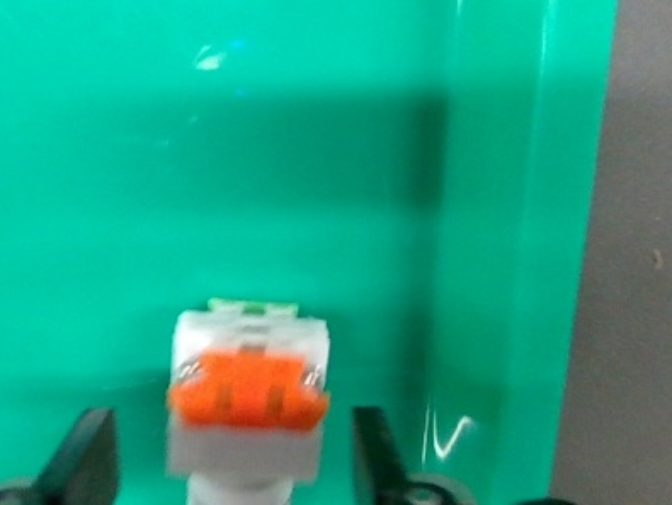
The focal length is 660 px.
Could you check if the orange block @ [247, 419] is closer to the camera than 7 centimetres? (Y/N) N
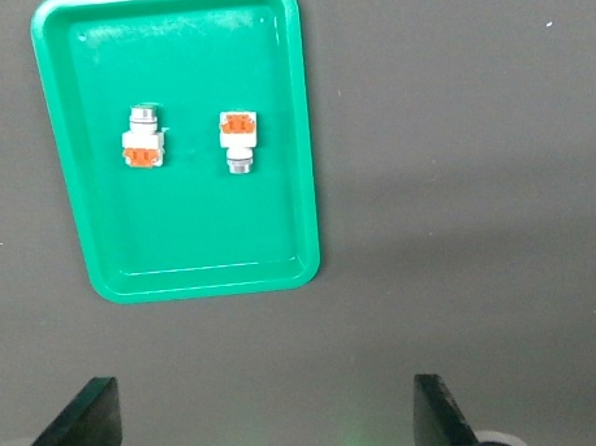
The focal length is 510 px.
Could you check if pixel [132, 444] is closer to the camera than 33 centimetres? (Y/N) N
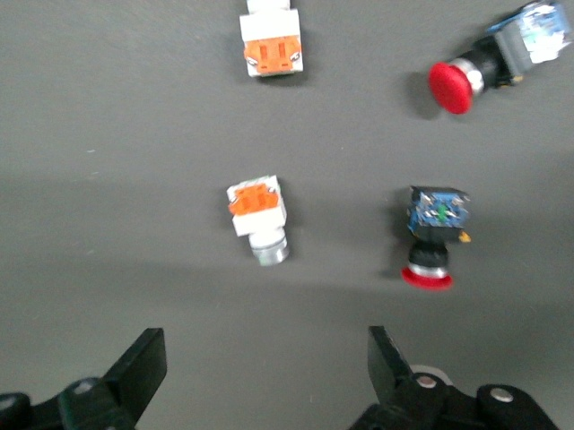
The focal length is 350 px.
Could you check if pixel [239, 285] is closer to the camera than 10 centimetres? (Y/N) N
